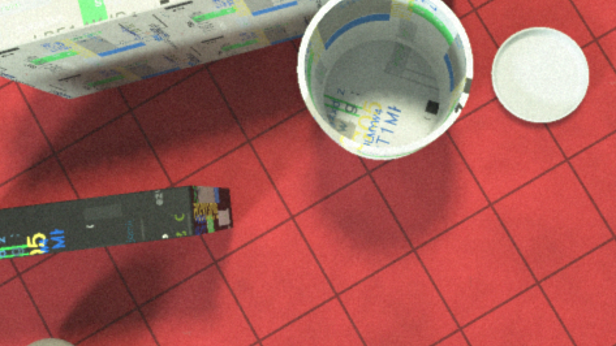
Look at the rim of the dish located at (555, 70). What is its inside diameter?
~55mm
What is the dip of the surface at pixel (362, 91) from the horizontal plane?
~0 deg
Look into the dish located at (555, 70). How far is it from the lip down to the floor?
~7mm
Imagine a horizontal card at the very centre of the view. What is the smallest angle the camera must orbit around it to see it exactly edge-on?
~85 deg
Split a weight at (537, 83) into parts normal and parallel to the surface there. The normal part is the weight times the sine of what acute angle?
~90 deg
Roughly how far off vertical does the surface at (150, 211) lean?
~90 deg
